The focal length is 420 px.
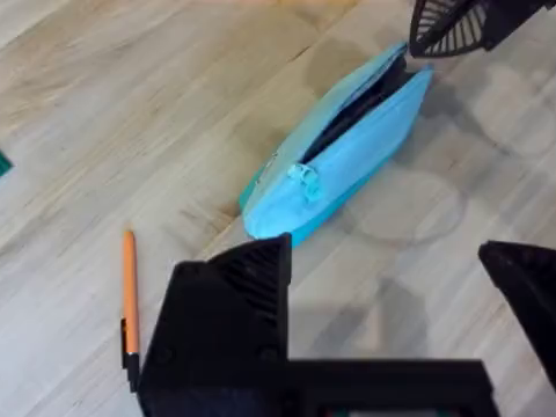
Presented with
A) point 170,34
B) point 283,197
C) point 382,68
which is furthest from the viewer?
point 170,34

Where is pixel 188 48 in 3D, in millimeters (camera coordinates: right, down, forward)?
(-101, -180, 481)

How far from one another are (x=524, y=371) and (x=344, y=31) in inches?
16.12

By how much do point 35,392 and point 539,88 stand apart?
613 millimetres

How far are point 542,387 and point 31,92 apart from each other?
0.596 meters

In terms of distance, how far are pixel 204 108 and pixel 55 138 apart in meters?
0.155

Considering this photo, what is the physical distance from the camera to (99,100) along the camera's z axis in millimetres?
458

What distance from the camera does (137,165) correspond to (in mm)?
439

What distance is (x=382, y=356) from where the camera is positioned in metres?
0.397

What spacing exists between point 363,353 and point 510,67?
0.375 meters

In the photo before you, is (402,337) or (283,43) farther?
(283,43)

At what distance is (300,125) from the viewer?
15.61 inches

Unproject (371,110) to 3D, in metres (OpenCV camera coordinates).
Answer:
(0.085, -0.089, 0.381)

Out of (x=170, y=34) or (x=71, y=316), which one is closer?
(x=71, y=316)

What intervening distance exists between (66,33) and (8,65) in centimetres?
7.0

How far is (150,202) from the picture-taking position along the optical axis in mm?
428

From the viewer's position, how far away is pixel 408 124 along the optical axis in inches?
16.35

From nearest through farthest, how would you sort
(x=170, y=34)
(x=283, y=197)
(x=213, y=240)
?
(x=283, y=197) < (x=213, y=240) < (x=170, y=34)

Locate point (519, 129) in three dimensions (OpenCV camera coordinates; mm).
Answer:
(276, -90, 473)

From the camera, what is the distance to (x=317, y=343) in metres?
0.396

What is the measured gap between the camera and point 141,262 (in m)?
0.411

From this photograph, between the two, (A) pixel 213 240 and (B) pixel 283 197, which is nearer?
(B) pixel 283 197

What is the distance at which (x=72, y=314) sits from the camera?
0.395m
